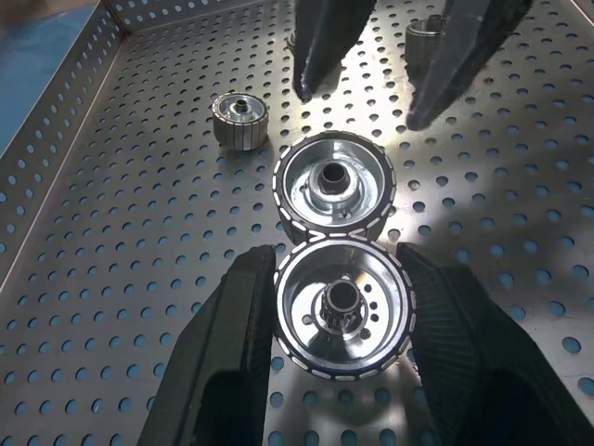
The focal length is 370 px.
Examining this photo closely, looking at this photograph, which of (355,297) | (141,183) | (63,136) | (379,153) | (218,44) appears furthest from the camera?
(218,44)

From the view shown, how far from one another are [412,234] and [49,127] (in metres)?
0.283

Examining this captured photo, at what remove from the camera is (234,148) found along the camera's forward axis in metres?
0.235

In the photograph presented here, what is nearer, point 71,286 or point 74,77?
point 71,286

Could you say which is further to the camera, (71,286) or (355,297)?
(71,286)

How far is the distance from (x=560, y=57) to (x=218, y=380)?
0.893 ft

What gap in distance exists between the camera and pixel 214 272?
0.196m

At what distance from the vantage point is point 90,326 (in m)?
0.196

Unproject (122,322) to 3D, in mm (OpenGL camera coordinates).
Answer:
(-93, -52, -193)

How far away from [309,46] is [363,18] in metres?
0.016

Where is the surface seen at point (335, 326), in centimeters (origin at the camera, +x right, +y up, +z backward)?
(1.0, -2.7, -9.6)

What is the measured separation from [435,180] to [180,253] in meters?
0.148

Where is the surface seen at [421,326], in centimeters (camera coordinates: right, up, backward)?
(3.2, -2.6, -9.3)

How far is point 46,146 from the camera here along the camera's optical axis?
10.87 inches

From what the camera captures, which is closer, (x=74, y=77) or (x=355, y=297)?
(x=355, y=297)

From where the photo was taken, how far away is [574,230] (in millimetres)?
162

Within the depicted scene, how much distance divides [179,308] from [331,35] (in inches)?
6.04

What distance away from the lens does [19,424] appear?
0.175m

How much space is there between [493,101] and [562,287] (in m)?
0.120

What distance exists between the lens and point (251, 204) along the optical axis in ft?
0.710

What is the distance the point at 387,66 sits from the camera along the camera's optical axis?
25.8cm

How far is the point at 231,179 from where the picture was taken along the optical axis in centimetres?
23.2

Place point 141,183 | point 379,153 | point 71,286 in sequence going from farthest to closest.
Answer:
1. point 141,183
2. point 71,286
3. point 379,153
